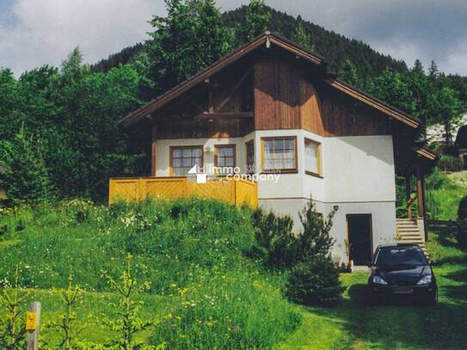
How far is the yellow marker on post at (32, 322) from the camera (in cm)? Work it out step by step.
Endpoints: (32, 311), (31, 330)
Physical size ≈ 25.9 cm
Apparent size = sqrt((32 - 31)^2 + (330 - 311)^2) = 19 px
Focal length ≈ 560 px
Distance = focal length * physical size / apparent size = 560 * 25.9 / 19 = 763.4 cm
